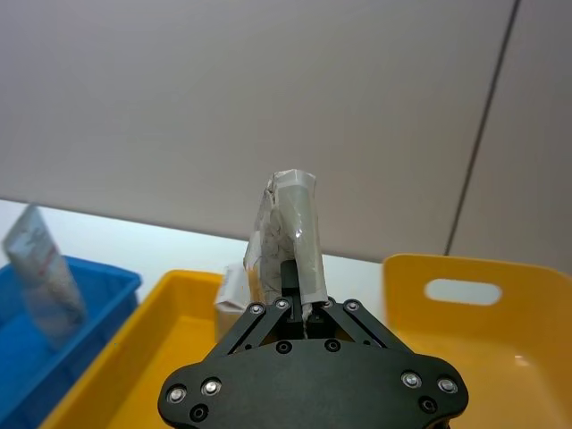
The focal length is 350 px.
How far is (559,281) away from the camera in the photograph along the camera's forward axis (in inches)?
13.76

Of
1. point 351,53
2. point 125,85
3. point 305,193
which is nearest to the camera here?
point 305,193

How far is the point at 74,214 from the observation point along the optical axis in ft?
2.118

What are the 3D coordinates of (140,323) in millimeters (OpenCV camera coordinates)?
(-155, 116, 369)

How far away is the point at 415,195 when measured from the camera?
503 mm

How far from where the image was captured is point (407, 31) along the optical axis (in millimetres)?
401

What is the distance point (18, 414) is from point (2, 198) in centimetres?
57.7

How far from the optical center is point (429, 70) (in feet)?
1.364

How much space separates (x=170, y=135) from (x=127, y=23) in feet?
0.516

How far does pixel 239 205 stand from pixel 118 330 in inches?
10.57

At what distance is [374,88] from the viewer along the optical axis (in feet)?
1.450

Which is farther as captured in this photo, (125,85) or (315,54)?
(125,85)

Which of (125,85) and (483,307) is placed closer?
(483,307)

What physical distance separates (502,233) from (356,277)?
0.220 m

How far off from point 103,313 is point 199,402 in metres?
0.305

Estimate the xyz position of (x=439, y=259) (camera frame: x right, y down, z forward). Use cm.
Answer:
(15.9, 4.8, 36.6)

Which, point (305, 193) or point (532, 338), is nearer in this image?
point (305, 193)

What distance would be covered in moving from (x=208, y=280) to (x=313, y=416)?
0.343 meters

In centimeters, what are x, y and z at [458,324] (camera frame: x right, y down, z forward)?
(20.0, 12.9, 40.7)

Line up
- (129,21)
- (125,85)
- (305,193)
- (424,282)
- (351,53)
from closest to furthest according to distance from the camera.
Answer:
1. (305,193)
2. (424,282)
3. (351,53)
4. (129,21)
5. (125,85)

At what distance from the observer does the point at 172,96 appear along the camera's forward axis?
0.508m

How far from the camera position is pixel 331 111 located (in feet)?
1.538

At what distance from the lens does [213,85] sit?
0.486 m
